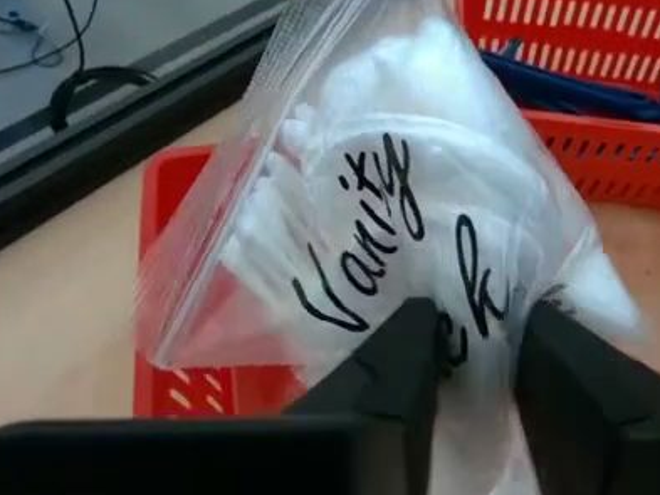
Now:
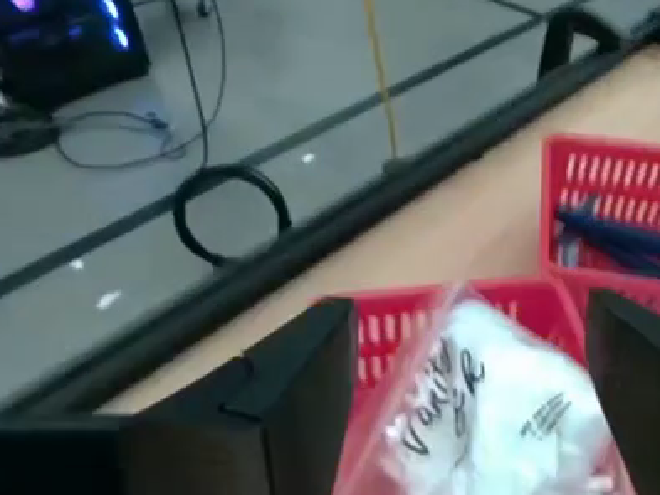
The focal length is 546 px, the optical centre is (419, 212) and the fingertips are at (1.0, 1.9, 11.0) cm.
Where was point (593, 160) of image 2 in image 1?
out of view
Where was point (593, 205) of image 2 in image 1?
[515, 53]
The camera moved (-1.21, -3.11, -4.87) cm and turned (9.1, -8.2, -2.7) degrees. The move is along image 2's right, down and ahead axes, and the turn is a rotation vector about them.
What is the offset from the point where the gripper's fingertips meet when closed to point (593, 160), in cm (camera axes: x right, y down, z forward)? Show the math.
In image 1: out of view, so can't triangulate
Estimated depth: about 33.2 cm
Right of the camera = (x - centre x) * depth / focal length = (593 - 419) * 33.2 / 546 = 10.6 cm
Down from the camera = (y - centre y) * depth / focal length = (160 - 212) * 33.2 / 546 = -3.2 cm
Offset = (right, down, depth) - fingertips = (10.6, -3.2, 33.2) - (1.0, 1.9, 11.0) = (9.6, -5.1, 22.2) cm
Would closing now pinch that exact spot? no
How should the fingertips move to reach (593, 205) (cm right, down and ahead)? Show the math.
In image 1: (515, 53)
Lens distortion: small
Without the rotation = (515, 53) rotated by (-9.1, 8.2, 2.7) degrees = (599, 146)
Shift in y = 146 - 205 = -59 px
Pixels from centre = 146 - 212 = -66 px
Depth = (focal length * move down - pixels from centre * move ahead) / shift = (546 * (-3.11) - (-66) * (-4.87)) / (-59) = (-1698.06 - 321.42) / (-59) = -2019.48 / (-59) = 34.2 cm
Right of the camera = (x - centre x) * depth / focal length = (593 - 419) * 34.2 / 546 = 10.9 cm
Down from the camera = (y - centre y) * depth / focal length = (205 - 212) * 34.2 / 546 = -0.4 cm
Offset = (right, down, depth) - fingertips = (10.9, -0.4, 34.2) - (1.0, 1.9, 11.0) = (9.9, -2.3, 23.2) cm
Would closing now pinch that exact spot? no
